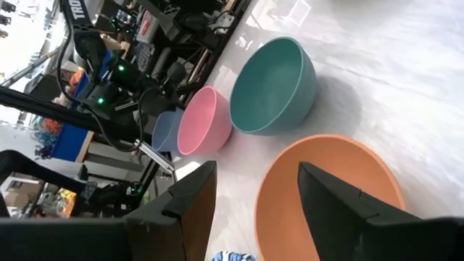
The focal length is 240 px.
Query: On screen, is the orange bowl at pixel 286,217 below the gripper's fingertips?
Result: Yes.
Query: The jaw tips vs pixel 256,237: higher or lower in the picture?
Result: In the picture, the jaw tips appear higher than pixel 256,237.
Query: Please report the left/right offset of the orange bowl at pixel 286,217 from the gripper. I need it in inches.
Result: Something like 2.0 inches right.
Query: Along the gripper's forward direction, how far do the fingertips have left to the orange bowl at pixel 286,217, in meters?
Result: 0.125 meters from the fingertips.
